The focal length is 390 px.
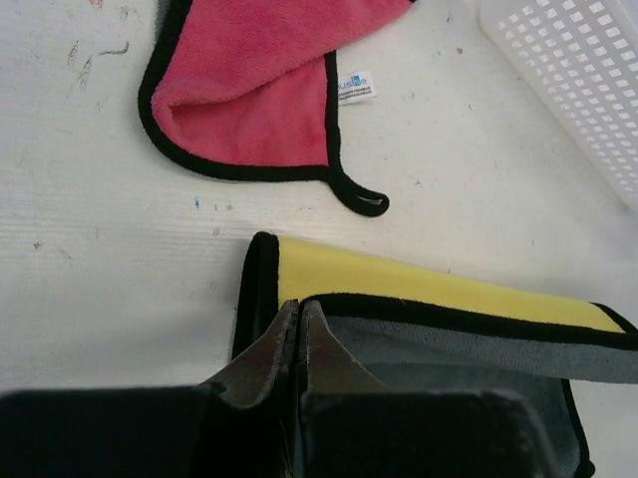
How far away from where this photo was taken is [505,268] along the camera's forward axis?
0.321 metres

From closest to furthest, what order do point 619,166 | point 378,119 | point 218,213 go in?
point 218,213
point 378,119
point 619,166

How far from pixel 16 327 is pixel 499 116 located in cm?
36.2

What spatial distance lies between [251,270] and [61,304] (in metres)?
0.093

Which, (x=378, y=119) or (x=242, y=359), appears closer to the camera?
(x=242, y=359)

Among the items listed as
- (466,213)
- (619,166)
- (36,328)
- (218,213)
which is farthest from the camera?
(619,166)

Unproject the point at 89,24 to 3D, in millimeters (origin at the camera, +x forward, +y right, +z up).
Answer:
(200, -123, 114)

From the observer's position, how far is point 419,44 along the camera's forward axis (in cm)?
29.8

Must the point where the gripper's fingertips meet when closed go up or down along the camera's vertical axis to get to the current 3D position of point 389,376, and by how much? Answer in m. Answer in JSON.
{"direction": "down", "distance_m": 0.061}

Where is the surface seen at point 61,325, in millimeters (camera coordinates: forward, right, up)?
(186, -128, -40)

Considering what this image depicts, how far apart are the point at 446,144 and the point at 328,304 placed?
197 millimetres

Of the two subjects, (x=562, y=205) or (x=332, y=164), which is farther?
(x=562, y=205)

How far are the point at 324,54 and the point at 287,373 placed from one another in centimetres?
22.8

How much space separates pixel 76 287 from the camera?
0.622 ft

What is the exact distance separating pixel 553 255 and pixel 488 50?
0.625 ft

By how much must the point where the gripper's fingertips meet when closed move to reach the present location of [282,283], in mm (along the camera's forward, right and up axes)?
(46, -13, 4)

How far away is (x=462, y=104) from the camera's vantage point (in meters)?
0.313

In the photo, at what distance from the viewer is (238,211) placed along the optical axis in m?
0.228

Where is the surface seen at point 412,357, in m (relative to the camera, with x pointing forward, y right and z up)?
(0.202, 0.045, -0.060)

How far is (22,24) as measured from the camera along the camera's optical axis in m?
0.188

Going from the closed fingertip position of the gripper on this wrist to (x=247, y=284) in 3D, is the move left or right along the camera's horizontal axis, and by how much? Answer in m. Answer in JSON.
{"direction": "left", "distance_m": 0.035}

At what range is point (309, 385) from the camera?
0.240 ft

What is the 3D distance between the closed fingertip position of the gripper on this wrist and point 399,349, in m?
0.072

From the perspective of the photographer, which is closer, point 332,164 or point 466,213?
point 332,164

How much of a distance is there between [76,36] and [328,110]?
0.142 meters

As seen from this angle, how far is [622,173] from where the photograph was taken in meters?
0.360

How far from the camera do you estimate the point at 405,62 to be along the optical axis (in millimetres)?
290
